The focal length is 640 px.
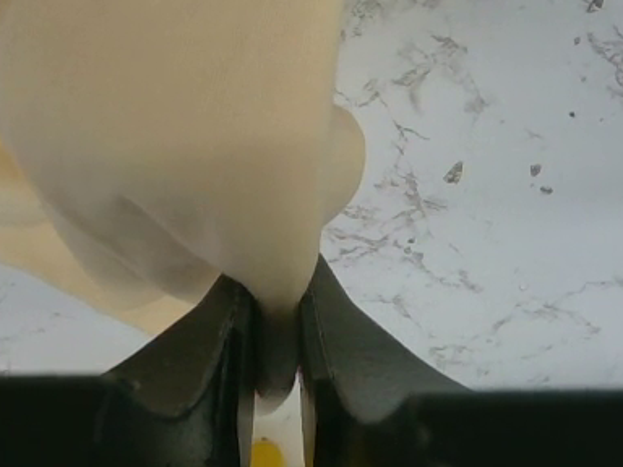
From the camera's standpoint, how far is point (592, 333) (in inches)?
12.89

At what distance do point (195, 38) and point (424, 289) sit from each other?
0.637 ft

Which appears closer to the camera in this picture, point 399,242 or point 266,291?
point 266,291

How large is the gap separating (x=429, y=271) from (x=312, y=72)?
17.7 cm

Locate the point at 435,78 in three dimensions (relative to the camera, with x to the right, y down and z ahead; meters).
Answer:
(0.048, -0.060, 0.242)

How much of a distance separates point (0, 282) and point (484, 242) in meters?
0.226

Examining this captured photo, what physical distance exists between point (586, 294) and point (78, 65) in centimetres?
25.7

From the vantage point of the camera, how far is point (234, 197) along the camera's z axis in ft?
0.423

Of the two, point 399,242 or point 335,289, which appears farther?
point 399,242

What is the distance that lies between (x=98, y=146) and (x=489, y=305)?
0.222 metres

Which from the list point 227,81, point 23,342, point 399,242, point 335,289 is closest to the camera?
point 335,289

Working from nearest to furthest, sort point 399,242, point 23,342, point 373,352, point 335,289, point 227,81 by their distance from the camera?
point 373,352, point 335,289, point 227,81, point 399,242, point 23,342

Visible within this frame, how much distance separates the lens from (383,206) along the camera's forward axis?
27.7 cm

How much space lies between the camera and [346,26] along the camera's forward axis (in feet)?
0.751

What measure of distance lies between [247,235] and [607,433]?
0.096m

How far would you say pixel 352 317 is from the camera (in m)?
0.102

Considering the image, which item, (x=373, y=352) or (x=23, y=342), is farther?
(x=23, y=342)

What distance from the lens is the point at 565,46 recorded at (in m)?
0.236

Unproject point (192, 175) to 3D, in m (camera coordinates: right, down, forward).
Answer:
(-0.025, -0.012, 0.134)

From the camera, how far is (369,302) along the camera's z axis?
31.0cm

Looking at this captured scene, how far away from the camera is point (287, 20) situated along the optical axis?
14.5 cm

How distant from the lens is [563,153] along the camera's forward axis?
264 mm

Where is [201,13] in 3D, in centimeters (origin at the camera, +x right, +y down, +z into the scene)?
(-2.6, -5.3, 14.8)
